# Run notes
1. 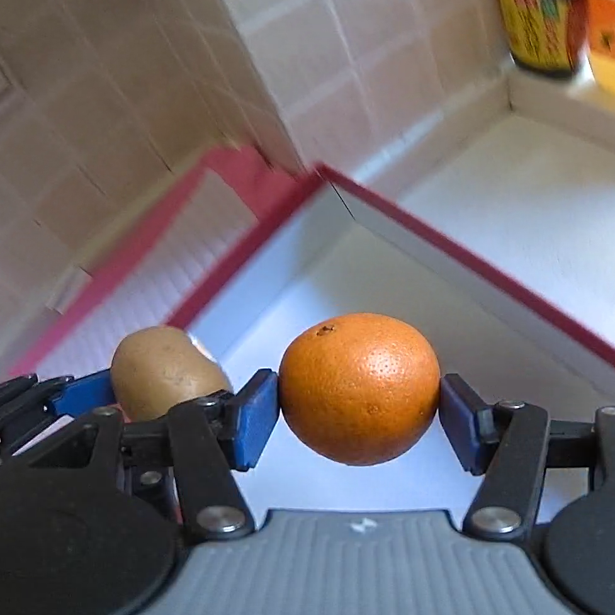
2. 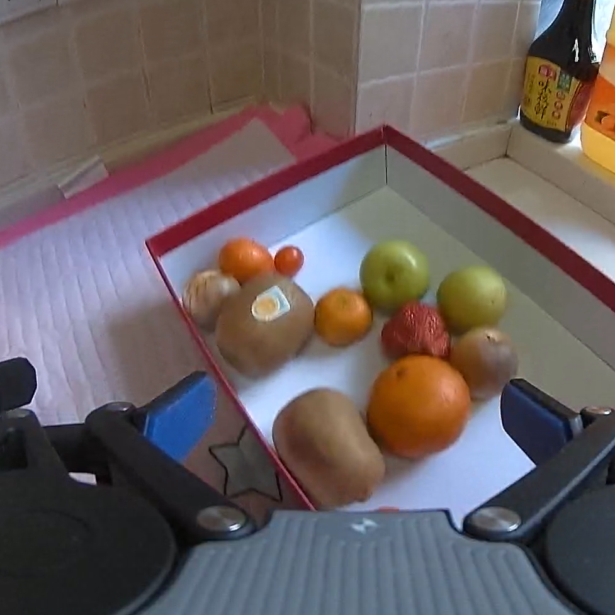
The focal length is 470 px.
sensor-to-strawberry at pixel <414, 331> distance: 28 centimetres
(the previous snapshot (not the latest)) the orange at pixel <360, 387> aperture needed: 5 centimetres
